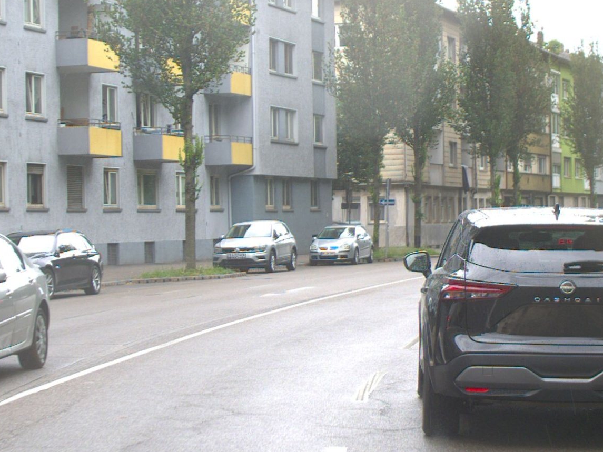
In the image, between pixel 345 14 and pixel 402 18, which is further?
pixel 345 14

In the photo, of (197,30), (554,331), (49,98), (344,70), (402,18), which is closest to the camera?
(554,331)

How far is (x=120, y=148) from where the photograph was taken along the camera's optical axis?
5639 cm

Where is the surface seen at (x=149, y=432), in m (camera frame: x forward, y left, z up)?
(13.04, 1.10, -1.49)

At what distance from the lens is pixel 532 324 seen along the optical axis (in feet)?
37.4

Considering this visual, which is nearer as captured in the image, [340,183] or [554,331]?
[554,331]

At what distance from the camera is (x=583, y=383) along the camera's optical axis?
37.1 feet

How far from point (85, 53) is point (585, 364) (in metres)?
45.5

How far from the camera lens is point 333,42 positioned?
255 ft

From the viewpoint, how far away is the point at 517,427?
11.4 m

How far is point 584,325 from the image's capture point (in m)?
11.3

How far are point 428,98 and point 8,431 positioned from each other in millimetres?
59796

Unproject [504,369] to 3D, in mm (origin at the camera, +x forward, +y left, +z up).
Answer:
(11382, -1274, -892)

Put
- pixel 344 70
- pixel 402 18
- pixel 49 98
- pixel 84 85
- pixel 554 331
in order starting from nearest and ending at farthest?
pixel 554 331
pixel 49 98
pixel 84 85
pixel 402 18
pixel 344 70

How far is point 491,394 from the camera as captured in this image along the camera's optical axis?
37.1 ft

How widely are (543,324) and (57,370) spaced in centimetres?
822

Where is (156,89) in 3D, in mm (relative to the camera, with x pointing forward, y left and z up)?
(62064, 4985, 4671)

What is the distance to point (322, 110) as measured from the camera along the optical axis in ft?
249

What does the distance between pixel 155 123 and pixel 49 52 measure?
424 inches

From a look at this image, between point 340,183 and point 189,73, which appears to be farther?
point 340,183

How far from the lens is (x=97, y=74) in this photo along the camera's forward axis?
58048 millimetres

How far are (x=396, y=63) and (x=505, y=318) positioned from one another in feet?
196

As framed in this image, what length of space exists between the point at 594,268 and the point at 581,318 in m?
0.32
